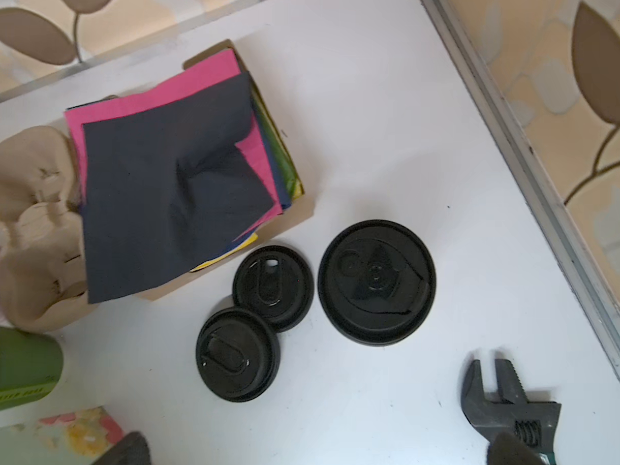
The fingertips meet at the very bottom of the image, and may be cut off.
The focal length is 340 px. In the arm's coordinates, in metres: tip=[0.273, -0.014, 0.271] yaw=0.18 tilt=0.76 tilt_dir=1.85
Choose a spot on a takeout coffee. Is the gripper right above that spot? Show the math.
Takeout coffee: pixel (376, 281)
Where the gripper would land: (338, 388)
Error right in the image ≈ 0.032 m
Error up in the image ≈ 0.075 m
Image right, in the arm's axes = (cos(yaw), sin(yaw)) = (cos(0.18), sin(0.18)) = (0.984, 0.179)
Image up, in the arm's axes = (-sin(yaw), cos(yaw)) = (-0.179, 0.984)
Move = error right × image right + error up × image up = 0.032 × (0.984, 0.179) + 0.075 × (-0.179, 0.984) = (0.018, 0.080) m
Goal = tip + move = (0.273, -0.014) + (0.018, 0.080) = (0.291, 0.066) m
Distance to move = √(0.018² + 0.080²) = 0.082 m
Lined up (within 0.02 m)? 0.082 ≥ 0.02, so no
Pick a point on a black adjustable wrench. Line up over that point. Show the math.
Black adjustable wrench: pixel (506, 403)
Where the gripper would land: (338, 388)
Error right in the image ≈ 0.152 m
Error up in the image ≈ -0.011 m
Image right, in the arm's axes = (cos(yaw), sin(yaw)) = (cos(0.18), sin(0.18)) = (0.984, 0.179)
Image up, in the arm's axes = (-sin(yaw), cos(yaw)) = (-0.179, 0.984)
Move = error right × image right + error up × image up = 0.152 × (0.984, 0.179) + (-0.011) × (-0.179, 0.984) = (0.152, 0.016) m
Goal = tip + move = (0.273, -0.014) + (0.152, 0.016) = (0.425, 0.002) m
Distance to move = √(0.152² + 0.016²) = 0.153 m
Lined up to begin with (within 0.02 m)? 0.153 ≥ 0.02, so no
